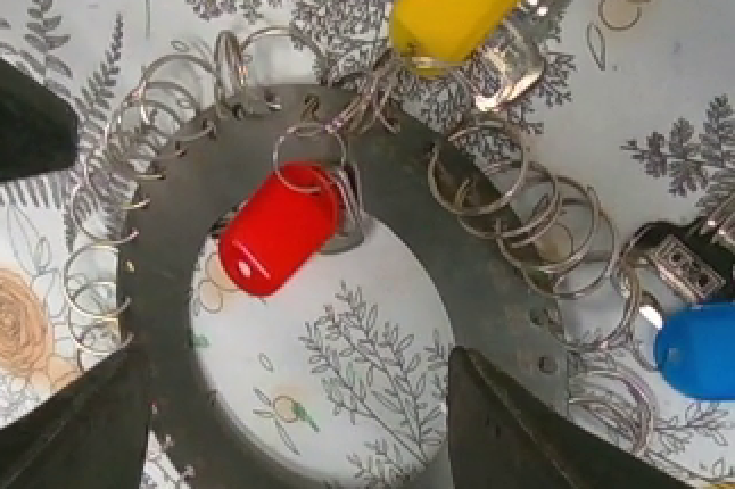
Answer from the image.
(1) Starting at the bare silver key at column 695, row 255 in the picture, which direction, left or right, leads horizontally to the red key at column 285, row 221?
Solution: left
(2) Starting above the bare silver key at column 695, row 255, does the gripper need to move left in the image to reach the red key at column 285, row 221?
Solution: yes
